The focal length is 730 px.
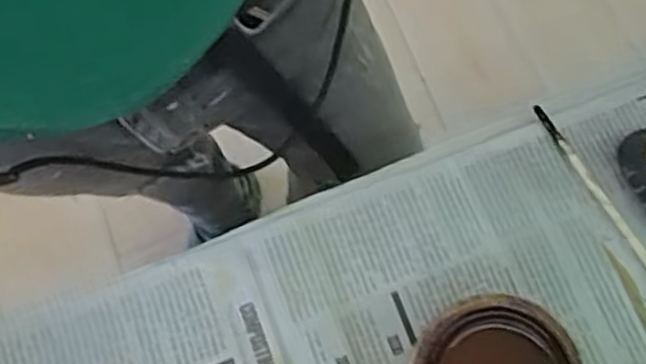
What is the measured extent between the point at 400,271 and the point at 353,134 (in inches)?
11.73

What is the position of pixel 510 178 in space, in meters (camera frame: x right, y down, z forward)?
(0.105, -0.002, 0.401)

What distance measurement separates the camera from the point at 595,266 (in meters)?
0.380

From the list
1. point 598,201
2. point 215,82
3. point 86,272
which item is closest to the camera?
point 598,201

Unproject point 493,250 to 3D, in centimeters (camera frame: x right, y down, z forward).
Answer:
(9.2, 3.7, 38.8)

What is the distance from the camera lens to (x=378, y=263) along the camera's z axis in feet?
1.288

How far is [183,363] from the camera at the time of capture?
386mm

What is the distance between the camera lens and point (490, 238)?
39.0 centimetres

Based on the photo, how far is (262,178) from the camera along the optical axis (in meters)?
1.249

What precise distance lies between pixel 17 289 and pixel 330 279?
994 millimetres

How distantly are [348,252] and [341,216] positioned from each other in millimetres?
20

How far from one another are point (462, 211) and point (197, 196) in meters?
0.766

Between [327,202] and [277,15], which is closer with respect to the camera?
[327,202]

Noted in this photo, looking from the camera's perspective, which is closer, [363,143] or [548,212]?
[548,212]

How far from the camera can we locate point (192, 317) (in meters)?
0.392

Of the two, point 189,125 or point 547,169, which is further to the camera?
point 189,125

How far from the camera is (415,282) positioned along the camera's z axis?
0.389m

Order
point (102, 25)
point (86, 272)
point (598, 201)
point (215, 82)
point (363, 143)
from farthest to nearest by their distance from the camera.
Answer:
1. point (86, 272)
2. point (363, 143)
3. point (215, 82)
4. point (598, 201)
5. point (102, 25)

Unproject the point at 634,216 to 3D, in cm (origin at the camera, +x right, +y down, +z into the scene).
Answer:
(16.8, 1.9, 38.1)

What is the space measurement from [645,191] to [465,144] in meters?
0.100

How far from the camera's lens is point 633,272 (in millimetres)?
378

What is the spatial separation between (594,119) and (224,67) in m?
0.259

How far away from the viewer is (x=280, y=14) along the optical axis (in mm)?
529
